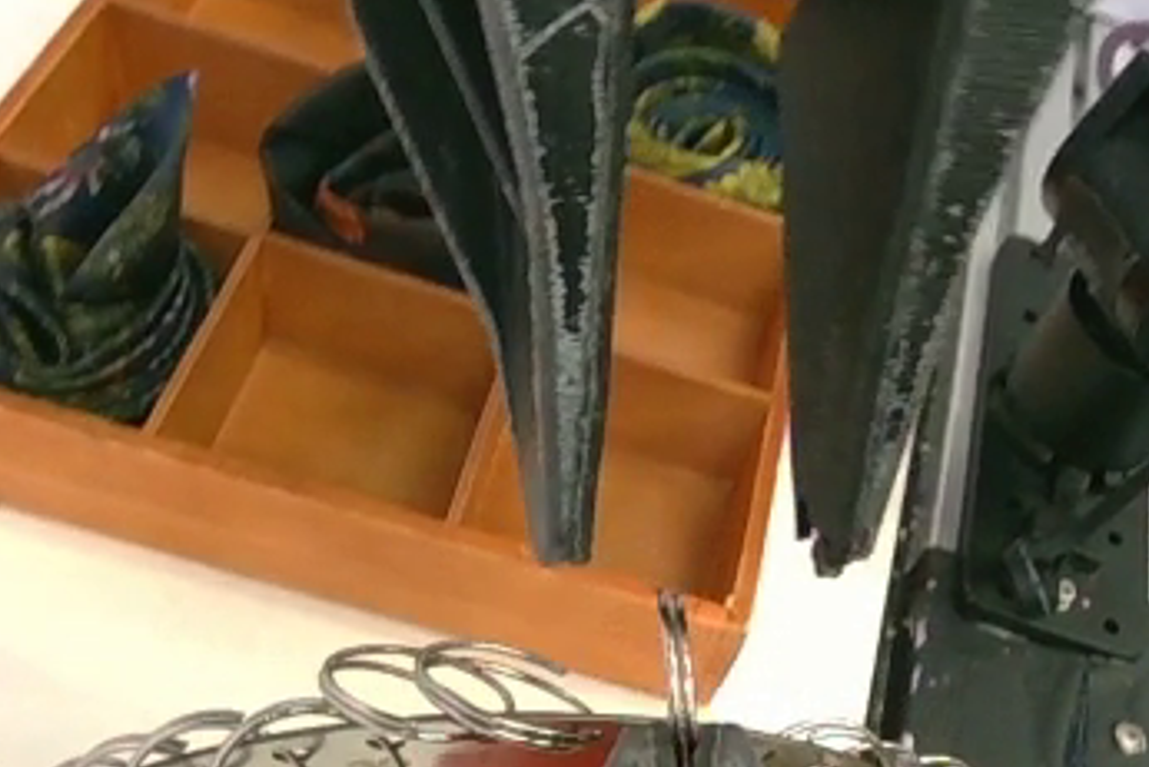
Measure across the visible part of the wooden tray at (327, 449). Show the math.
Actual size ≈ 28.3 cm
Edges: (27, 77), (735, 649)
Size in the image = sqrt((735 - 27)^2 + (649 - 77)^2) = 910 px
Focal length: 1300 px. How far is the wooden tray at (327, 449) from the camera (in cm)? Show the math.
Depth = focal length * actual size / size in the image = 1300 * 28.3 / 910 = 40.4 cm
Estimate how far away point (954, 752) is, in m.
0.41
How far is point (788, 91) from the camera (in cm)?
16.9
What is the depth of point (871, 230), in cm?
14.0
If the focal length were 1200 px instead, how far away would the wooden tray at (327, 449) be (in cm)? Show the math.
Depth = focal length * actual size / size in the image = 1200 * 28.3 / 910 = 37.3 cm
